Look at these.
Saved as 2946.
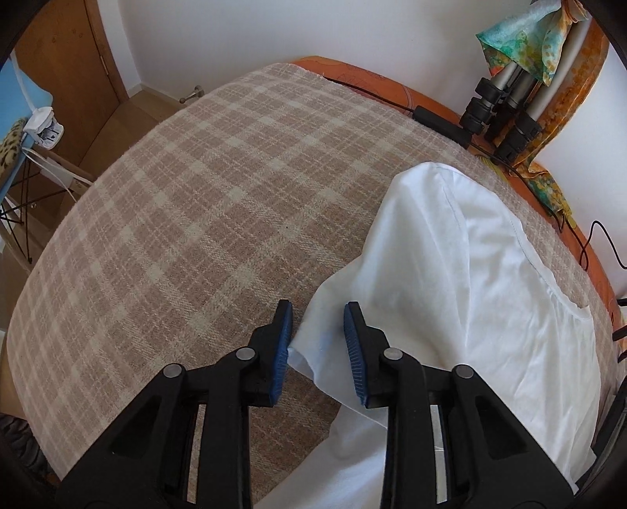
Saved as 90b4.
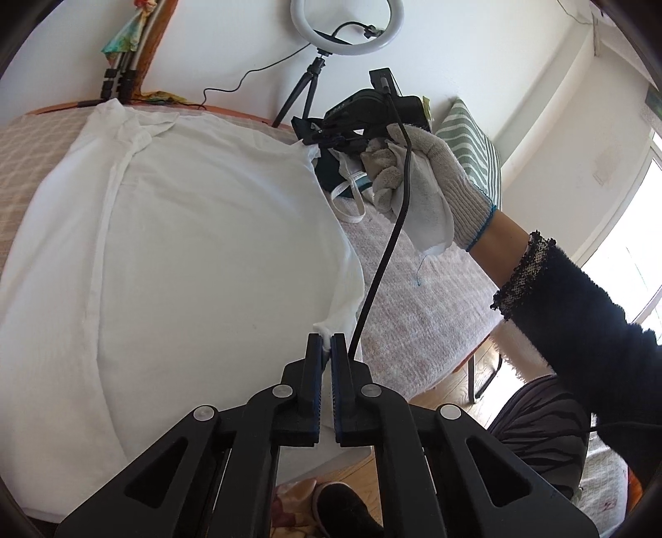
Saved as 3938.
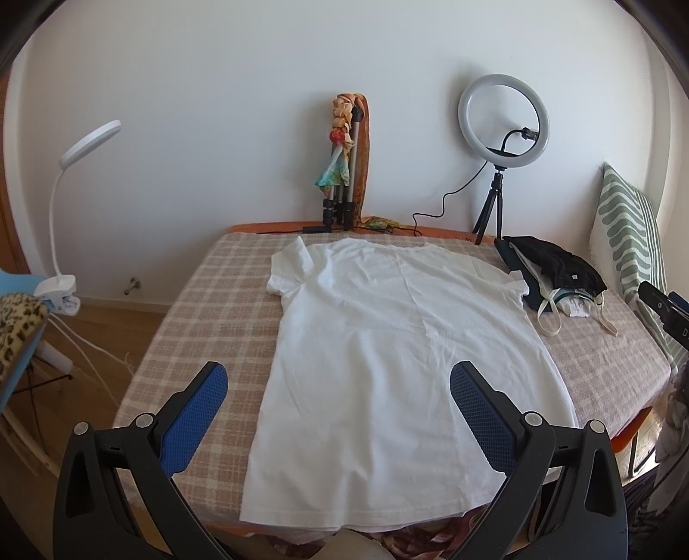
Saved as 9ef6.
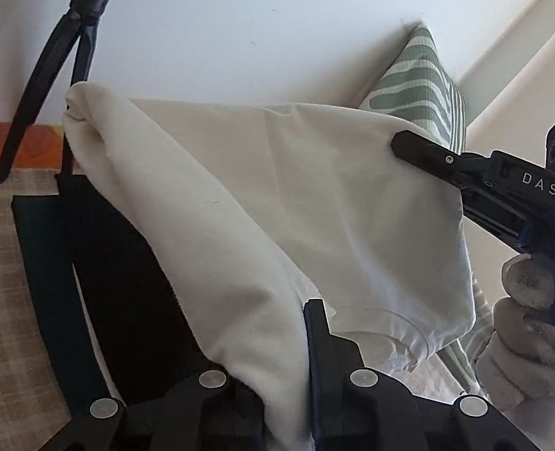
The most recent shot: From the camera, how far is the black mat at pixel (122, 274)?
192 mm
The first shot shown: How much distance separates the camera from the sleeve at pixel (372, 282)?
121 mm
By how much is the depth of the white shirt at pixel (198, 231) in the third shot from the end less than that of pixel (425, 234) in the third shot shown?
462 mm
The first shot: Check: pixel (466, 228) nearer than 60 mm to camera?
No
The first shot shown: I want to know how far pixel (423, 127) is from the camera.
198 mm
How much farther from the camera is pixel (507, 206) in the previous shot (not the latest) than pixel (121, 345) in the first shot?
540 mm
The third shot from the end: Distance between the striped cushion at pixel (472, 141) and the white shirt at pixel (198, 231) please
953 mm
